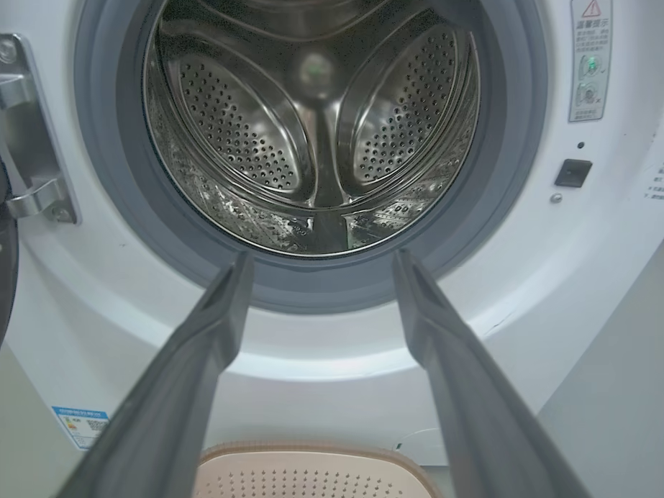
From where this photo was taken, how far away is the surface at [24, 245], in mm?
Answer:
About 286 mm.
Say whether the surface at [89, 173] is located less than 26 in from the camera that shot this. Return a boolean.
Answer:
True
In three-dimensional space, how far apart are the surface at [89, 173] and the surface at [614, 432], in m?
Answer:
About 0.854 m.
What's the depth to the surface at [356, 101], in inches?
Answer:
About 23.9 in.
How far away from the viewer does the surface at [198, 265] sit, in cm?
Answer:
About 32.3 cm.
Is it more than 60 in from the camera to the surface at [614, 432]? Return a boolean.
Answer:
False
